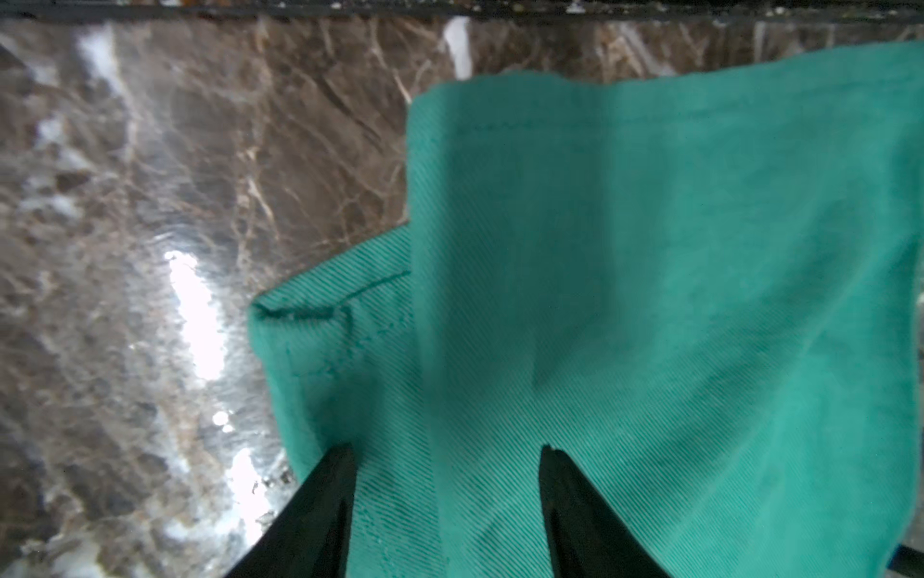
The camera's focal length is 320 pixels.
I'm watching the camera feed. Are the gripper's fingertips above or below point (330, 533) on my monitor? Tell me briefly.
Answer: In the picture, the gripper's fingertips are above point (330, 533).
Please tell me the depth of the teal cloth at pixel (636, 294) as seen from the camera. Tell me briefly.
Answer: Looks like 117 millimetres.
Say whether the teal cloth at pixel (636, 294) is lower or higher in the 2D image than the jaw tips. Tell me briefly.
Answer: In the 2D image, the teal cloth at pixel (636, 294) appears higher than the jaw tips.
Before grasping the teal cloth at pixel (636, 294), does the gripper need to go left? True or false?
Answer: False
